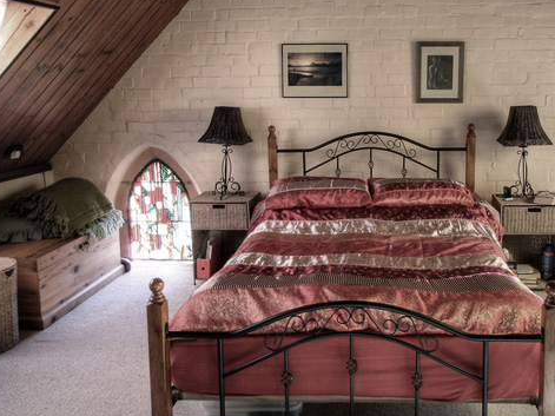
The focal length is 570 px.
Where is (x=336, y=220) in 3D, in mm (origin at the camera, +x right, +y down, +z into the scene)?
(439, 88, 4105)

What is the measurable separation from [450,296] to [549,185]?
2.77m

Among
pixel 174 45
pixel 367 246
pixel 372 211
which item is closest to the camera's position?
pixel 367 246

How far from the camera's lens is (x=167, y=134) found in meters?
5.39

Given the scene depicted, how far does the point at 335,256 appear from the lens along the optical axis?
3.32 m

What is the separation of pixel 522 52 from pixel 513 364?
317 cm

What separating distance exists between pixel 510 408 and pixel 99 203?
3.69 metres

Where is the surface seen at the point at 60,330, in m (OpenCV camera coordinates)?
(-1.47, 0.84, 4.39)

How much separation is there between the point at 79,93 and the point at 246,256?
7.83 feet

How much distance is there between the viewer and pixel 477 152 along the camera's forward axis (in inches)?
192

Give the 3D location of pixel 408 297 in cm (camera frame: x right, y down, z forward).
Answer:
(62, 42, 266)

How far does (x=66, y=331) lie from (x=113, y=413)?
49.4 inches

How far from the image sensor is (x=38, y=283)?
14.3 ft

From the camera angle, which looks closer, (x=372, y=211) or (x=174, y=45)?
(x=372, y=211)

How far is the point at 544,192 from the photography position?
4591 millimetres

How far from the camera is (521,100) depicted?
185 inches

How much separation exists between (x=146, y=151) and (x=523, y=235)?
11.6 ft

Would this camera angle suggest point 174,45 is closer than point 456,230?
No

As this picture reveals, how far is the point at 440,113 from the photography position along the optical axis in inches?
192

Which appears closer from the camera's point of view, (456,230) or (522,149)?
(456,230)

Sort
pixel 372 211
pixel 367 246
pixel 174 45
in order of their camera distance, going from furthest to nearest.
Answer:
pixel 174 45 → pixel 372 211 → pixel 367 246

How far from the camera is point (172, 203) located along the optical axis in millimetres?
5676

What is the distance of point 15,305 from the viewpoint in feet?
13.6
